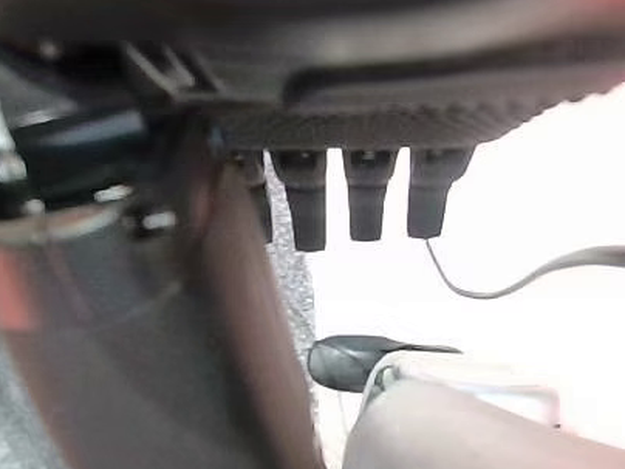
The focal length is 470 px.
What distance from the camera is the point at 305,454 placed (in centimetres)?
8.3

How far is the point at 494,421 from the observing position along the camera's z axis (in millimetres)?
103

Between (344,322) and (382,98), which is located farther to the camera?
(344,322)

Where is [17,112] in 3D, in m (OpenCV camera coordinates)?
(-0.032, -0.013, 0.053)

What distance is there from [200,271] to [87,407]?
0.025m

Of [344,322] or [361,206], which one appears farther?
[344,322]

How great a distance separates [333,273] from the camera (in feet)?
1.942

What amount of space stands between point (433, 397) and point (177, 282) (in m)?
0.104

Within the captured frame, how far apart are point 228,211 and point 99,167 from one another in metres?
0.016

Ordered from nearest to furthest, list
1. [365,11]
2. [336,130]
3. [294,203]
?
[365,11], [336,130], [294,203]

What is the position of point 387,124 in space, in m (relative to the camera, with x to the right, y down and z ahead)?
(0.011, -0.017, 0.073)

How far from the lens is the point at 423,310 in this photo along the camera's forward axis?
580mm

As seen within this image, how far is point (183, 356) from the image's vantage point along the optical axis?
60 mm

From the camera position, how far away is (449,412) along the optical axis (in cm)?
11.4

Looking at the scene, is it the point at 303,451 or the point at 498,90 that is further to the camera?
the point at 303,451

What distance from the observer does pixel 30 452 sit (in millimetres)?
530

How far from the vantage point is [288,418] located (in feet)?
0.255

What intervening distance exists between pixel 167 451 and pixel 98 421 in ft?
0.036

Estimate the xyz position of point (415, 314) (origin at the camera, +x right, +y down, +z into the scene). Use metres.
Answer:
(0.127, 0.101, 0.579)

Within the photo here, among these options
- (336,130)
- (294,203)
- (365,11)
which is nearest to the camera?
(365,11)

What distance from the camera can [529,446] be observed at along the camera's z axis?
0.284ft

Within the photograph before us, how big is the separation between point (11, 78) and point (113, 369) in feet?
0.114
